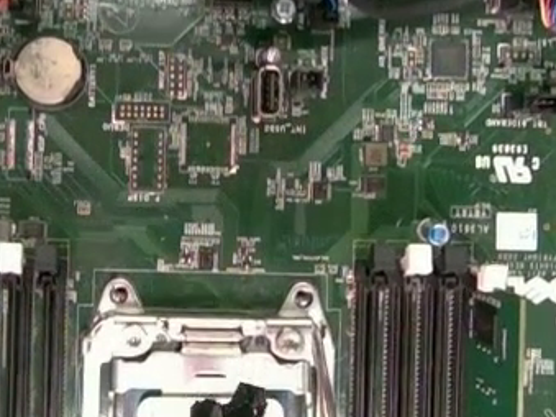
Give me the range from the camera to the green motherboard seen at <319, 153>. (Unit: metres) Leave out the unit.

0.205

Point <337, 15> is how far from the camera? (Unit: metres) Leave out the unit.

0.199

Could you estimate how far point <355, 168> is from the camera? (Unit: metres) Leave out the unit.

0.207

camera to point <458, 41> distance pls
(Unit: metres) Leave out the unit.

0.210

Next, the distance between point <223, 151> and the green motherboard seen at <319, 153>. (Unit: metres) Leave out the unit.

0.029

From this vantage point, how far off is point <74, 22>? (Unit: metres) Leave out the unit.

0.190

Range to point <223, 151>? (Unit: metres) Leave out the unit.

0.200

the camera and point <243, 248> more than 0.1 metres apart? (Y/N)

Y

